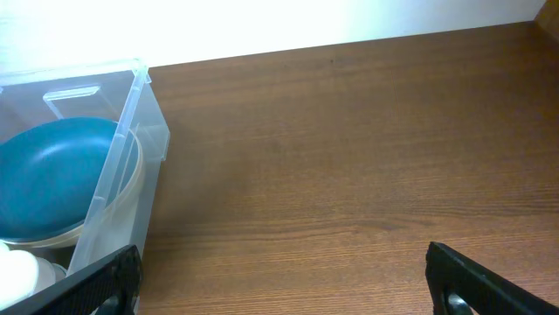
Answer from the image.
How far back from the lens is the spot at pixel 37,185 in cm? Format: JSON
Answer:
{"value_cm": 41.2}
How far back from the lens is the spot at pixel 407,49 in cm? Format: JSON
Answer:
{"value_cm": 58.3}
How far back from the lens is the container located at 131,150 in cm? Format: JSON
Answer:
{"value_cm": 35.4}
How far back from the lens is the spot at pixel 202,213 in cm? Format: JSON
Answer:
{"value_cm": 40.4}
